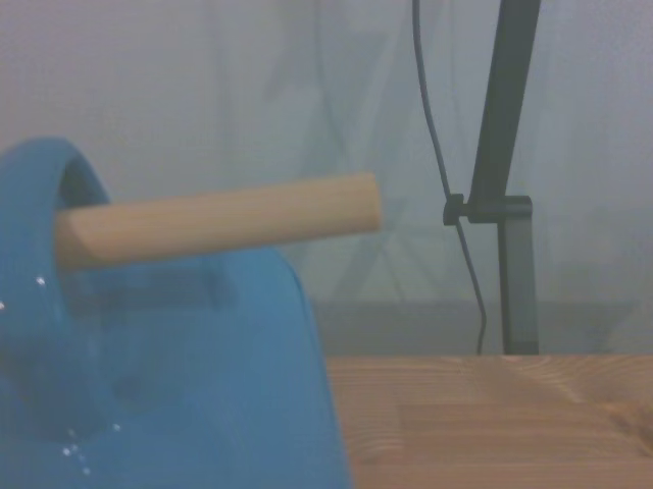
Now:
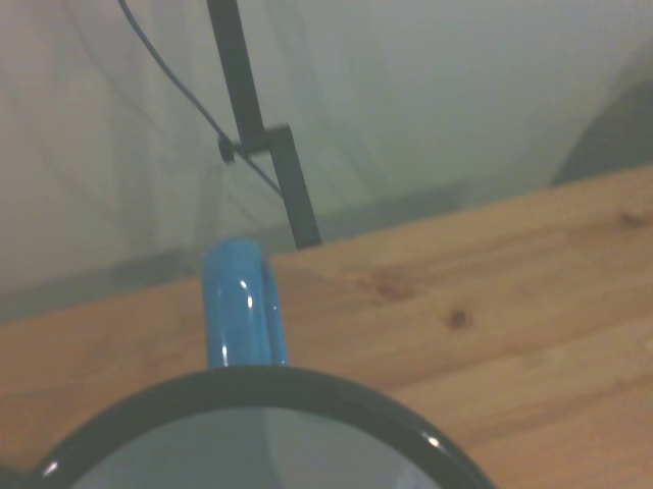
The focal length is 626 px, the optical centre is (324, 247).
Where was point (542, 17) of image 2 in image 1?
out of view
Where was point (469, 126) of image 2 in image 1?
out of view
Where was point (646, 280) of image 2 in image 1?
out of view
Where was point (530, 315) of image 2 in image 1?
out of view
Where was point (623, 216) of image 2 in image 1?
out of view
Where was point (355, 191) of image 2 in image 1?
hidden
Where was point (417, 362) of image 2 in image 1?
out of view
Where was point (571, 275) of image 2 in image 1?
out of view
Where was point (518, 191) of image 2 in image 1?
out of view
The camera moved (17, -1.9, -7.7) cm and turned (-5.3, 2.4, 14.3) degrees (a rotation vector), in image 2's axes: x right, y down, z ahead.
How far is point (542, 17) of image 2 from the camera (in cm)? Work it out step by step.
In image 1: out of view, so can't triangulate
Depth by eye ≈ 80.4 cm
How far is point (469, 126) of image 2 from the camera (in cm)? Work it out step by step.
In image 1: out of view, so can't triangulate
Depth by eye ≈ 91.0 cm
